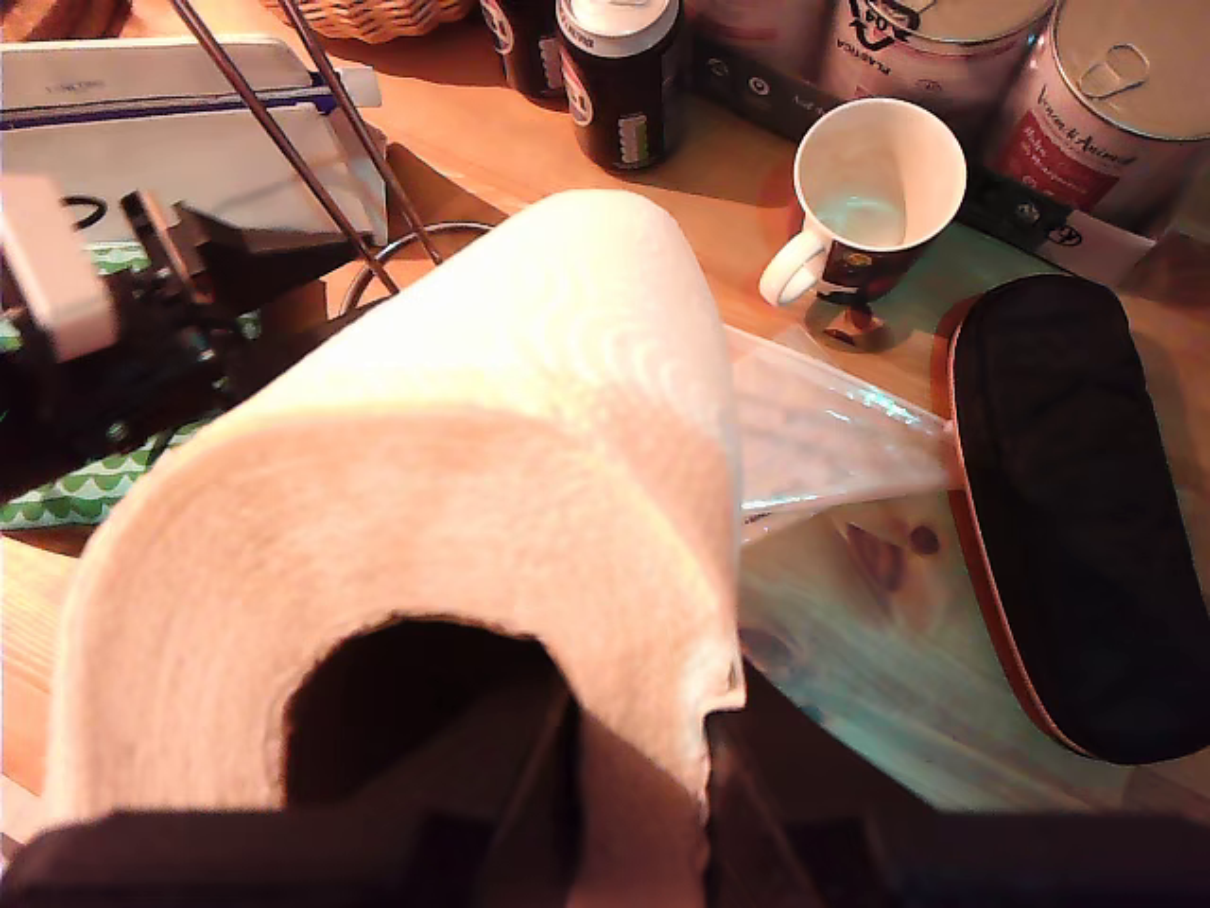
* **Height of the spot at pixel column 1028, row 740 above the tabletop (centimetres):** 0.0
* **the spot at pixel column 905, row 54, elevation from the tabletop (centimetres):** 10.2
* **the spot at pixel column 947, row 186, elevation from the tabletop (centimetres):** 7.5
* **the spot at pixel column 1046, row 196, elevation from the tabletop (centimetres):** 5.5
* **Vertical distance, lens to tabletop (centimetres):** 46.1
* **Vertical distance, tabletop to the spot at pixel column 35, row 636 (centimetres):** 0.0
